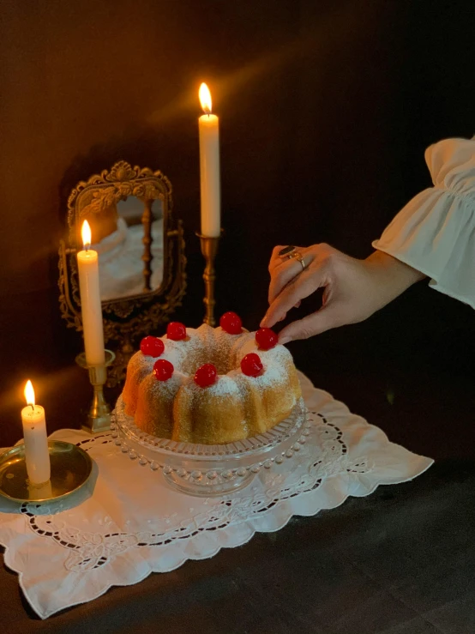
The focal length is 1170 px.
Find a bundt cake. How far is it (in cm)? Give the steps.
Position in the image: (211, 383)
Edge pixels: (123, 389), (297, 377)
Span in pixels = sqrt((297 - 123)^2 + (389 - 377)^2) = 174 px
True span: about 20.3 cm
Depth = focal length * true span / span in pixels = 1170 * 20.3 / 174 = 136.5 cm
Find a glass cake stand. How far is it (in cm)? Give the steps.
Position in the image: (210, 458)
Edge pixels: (123, 451), (299, 448)
Span in pixels = sqrt((299 - 123)^2 + (451 - 448)^2) = 176 px
True span: about 20.5 cm
Depth = focal length * true span / span in pixels = 1170 * 20.5 / 176 = 136.3 cm
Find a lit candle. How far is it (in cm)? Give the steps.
Position in the image: (209, 167)
Edge pixels: (204, 83), (213, 236)
Span in pixels = sqrt((213 - 204)^2 + (236 - 83)^2) = 153 px
True span: about 20.3 cm
Depth = focal length * true span / span in pixels = 1170 * 20.3 / 153 = 155.2 cm
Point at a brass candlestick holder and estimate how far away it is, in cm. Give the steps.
Position in the image: (209, 274)
Edge pixels: (209, 236), (209, 325)
Span in pixels = 325 - 236 = 89 px
True span: about 12.4 cm
Depth = focal length * true span / span in pixels = 1170 * 12.4 / 89 = 163.0 cm
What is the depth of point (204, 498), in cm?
139.1
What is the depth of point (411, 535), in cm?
132.4
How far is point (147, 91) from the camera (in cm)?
154.0
